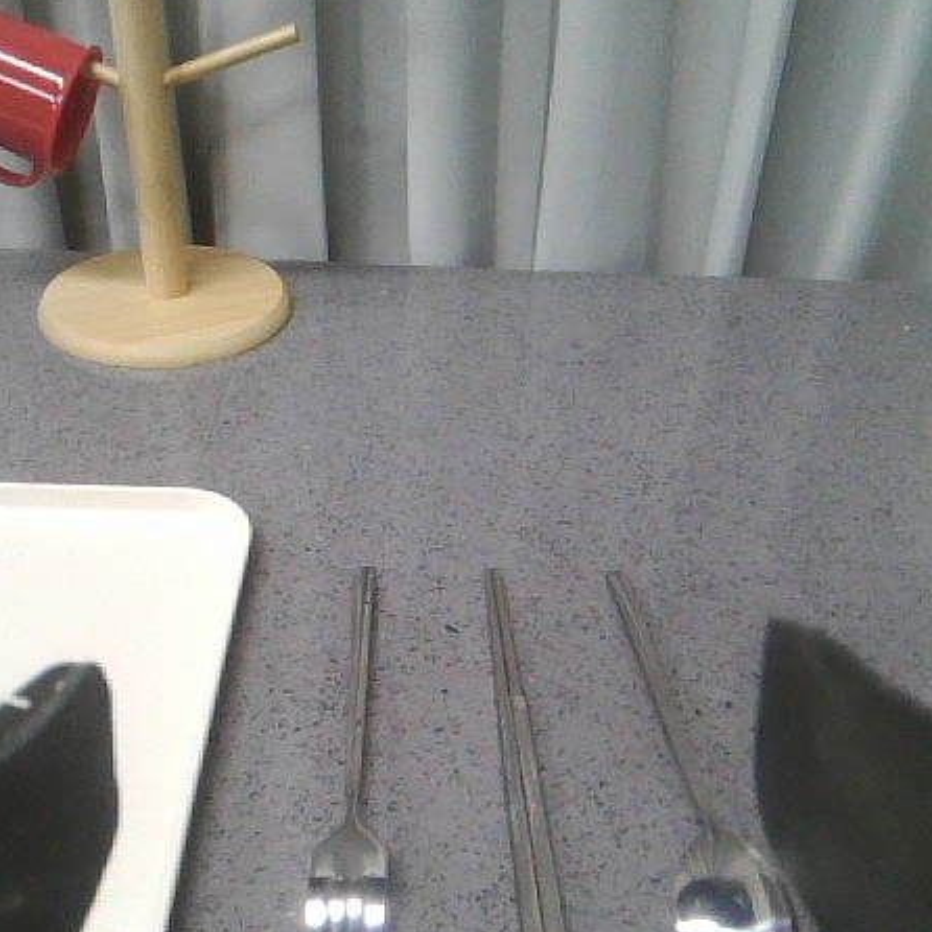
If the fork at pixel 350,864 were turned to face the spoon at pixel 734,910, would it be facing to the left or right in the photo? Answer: right
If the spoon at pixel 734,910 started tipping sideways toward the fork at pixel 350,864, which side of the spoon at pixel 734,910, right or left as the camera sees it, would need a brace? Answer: left
